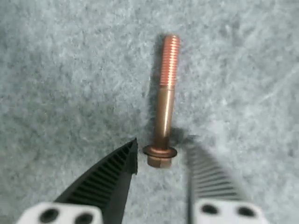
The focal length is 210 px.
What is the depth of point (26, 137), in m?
0.14
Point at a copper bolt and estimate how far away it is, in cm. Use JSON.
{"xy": [164, 100], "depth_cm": 11.8}
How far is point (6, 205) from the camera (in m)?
0.16
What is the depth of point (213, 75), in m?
0.12
